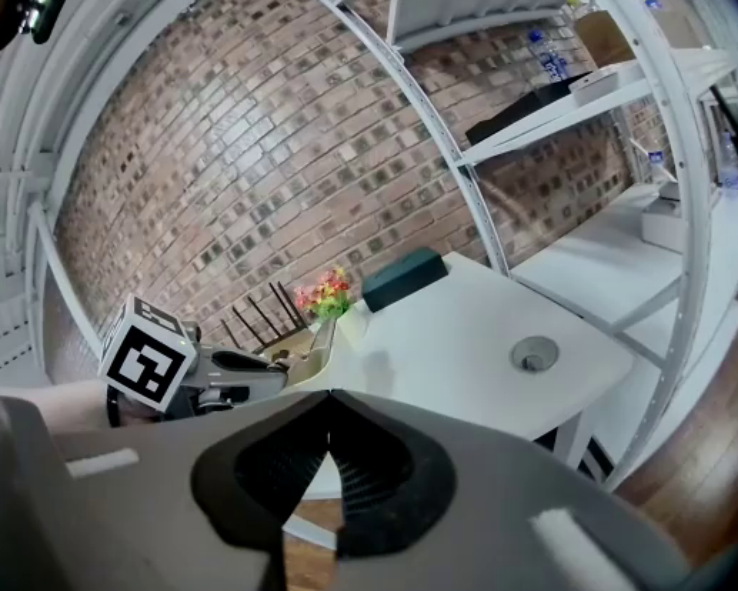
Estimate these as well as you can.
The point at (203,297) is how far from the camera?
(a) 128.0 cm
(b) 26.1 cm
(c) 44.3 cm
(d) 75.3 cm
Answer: (d)
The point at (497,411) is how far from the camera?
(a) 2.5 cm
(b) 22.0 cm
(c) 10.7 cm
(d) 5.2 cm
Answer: (b)
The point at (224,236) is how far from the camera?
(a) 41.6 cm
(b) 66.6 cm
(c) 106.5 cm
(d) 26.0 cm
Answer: (b)
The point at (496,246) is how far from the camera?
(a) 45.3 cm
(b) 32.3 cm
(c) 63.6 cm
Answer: (c)
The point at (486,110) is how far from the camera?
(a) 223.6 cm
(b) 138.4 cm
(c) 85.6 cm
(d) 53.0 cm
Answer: (d)
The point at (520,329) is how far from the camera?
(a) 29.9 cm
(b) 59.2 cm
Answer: (a)
